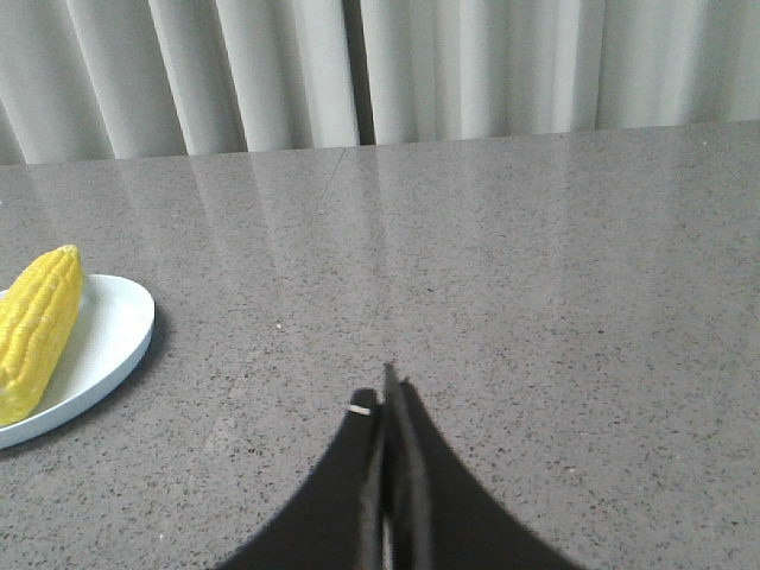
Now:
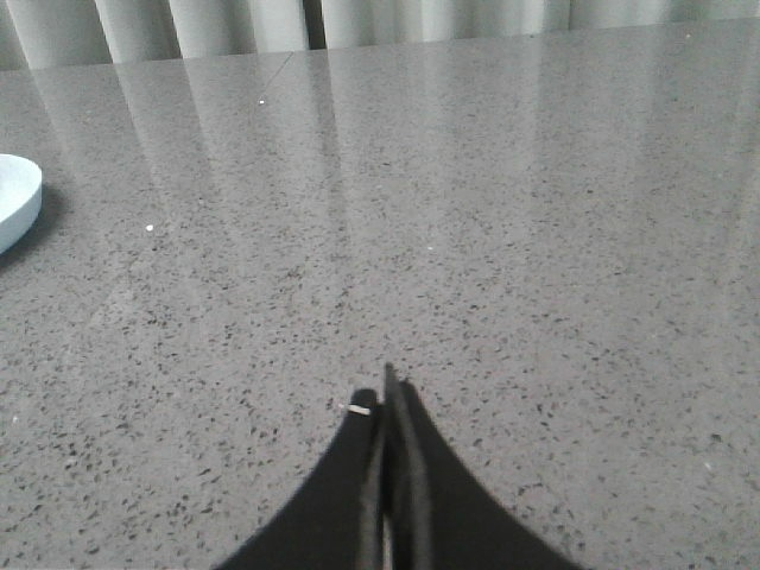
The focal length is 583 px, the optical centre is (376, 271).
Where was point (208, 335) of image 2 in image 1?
[295, 466]
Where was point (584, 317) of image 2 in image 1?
[587, 466]
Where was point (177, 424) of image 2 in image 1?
hidden
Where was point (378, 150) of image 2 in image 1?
[422, 273]
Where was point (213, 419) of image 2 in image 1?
hidden
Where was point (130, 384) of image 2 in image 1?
[240, 510]
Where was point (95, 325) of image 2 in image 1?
[208, 452]
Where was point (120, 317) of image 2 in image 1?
[227, 445]
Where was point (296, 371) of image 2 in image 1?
hidden
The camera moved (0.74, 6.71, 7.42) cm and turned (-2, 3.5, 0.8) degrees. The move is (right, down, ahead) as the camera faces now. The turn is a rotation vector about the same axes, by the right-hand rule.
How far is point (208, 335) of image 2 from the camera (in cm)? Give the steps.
Same point in image 1: (295, 466)
Lens distortion: small
Corrected for the turn = (295, 466) rotated by (2, -3.5, -0.8) degrees = (262, 447)
Disparity in y = 447 − 335 = 112 px
Pixels from centre = 447 − 271 = 176 px
Depth = (focal length × move down − pixels from centre × move ahead) ÷ disparity = (583 × 6.71 − 176 × 7.42) ÷ 112 = (3911.93 − 1305.92) ÷ 112 = 2606.01 ÷ 112 = 23.3 cm
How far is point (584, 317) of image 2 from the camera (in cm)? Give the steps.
Same point in image 1: (587, 466)
Lens distortion: small
Corrected for the turn = (587, 466) rotated by (2, -3.5, -0.8) degrees = (548, 437)
Disparity in y = 437 − 317 = 120 px
Pixels from centre = 437 − 271 = 166 px
Depth = (focal length × move down − pixels from centre × move ahead) ÷ disparity = (583 × 6.71 − 166 × 7.42) ÷ 120 = (3911.93 − 1231.72) ÷ 120 = 2680.21 ÷ 120 = 22.3 cm
